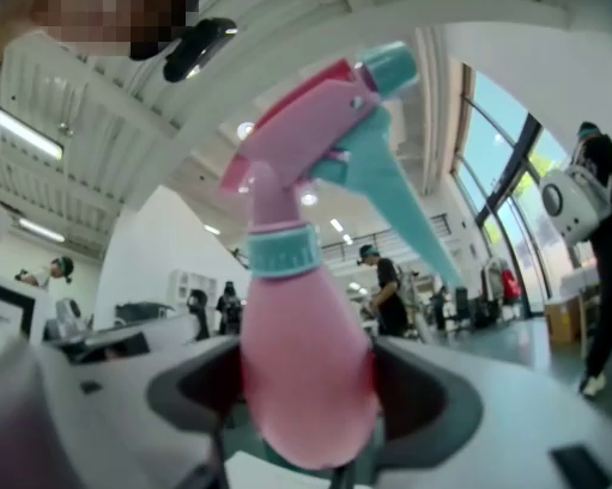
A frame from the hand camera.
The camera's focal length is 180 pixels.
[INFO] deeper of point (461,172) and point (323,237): point (323,237)
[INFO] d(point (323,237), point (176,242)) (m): 4.90
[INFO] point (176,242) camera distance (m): 3.33
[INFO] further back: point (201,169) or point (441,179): point (201,169)
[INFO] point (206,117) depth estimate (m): 1.21
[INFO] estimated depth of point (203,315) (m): 1.27
